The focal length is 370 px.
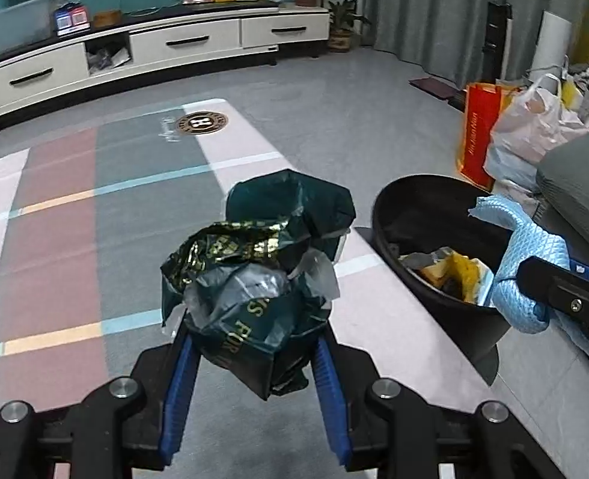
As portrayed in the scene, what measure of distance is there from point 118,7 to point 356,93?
1400mm

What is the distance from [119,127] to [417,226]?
18.97 inches

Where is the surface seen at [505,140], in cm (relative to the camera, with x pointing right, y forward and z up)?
(64.8, 96.5, 28.8)

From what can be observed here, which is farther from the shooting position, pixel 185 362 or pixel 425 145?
pixel 425 145

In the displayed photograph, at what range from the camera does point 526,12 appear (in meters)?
1.396

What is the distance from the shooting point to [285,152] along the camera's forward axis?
4.283 ft

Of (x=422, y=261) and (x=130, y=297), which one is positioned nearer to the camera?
(x=130, y=297)

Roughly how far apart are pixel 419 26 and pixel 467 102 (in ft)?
4.666

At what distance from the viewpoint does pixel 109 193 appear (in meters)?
0.411

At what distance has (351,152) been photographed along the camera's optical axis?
1.335 m

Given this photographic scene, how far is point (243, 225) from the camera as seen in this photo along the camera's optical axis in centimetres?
11.8

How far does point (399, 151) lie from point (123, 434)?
56.63 inches

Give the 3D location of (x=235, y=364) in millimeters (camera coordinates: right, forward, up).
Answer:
(-16, 101, -36)

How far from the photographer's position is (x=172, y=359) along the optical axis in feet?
0.292

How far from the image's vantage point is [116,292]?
0.309 m

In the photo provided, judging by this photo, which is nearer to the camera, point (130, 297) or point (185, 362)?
point (185, 362)

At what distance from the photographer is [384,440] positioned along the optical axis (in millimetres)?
69

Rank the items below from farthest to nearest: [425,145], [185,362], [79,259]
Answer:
[425,145]
[79,259]
[185,362]

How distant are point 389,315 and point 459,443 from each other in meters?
0.252

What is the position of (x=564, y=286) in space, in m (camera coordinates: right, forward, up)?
(0.120, 0.130, -0.022)

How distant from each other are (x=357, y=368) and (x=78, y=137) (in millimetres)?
594

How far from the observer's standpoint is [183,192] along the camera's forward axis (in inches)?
16.55

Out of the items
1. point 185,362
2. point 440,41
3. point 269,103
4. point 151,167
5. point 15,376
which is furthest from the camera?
point 440,41
